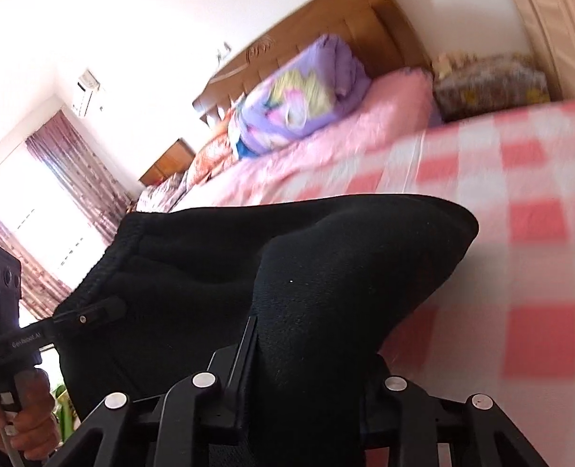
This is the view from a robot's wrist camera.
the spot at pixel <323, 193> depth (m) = 0.47
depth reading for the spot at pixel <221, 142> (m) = 1.67
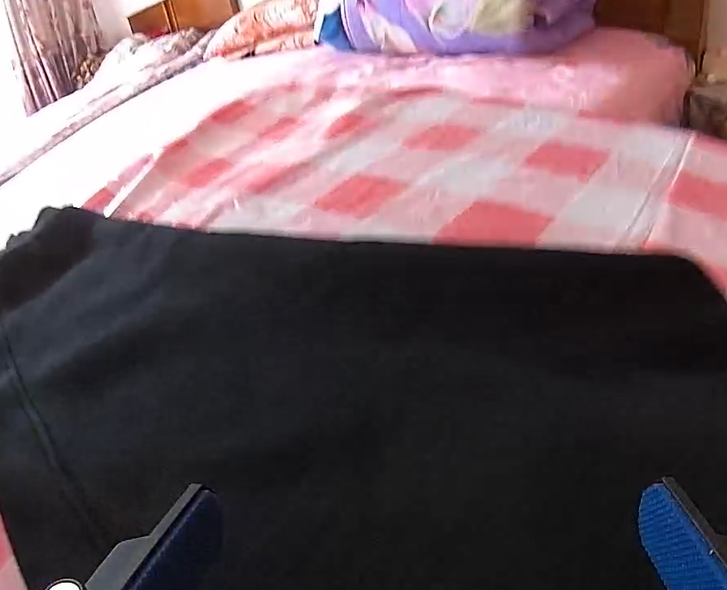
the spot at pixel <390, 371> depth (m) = 0.22
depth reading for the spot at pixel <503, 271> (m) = 0.23
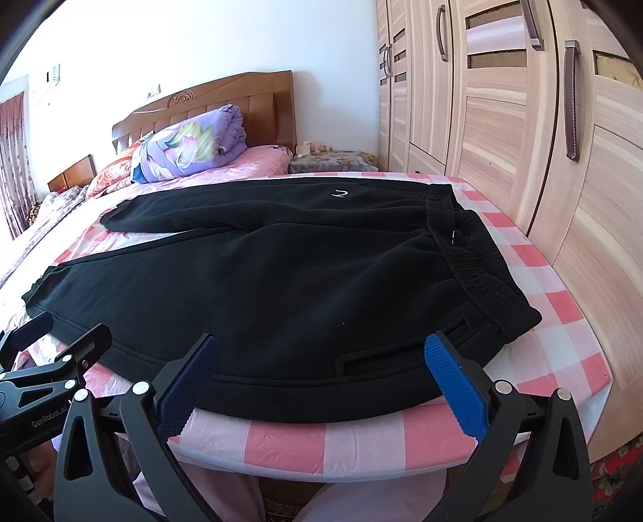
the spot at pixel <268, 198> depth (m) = 0.44
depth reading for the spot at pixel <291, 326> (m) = 0.21
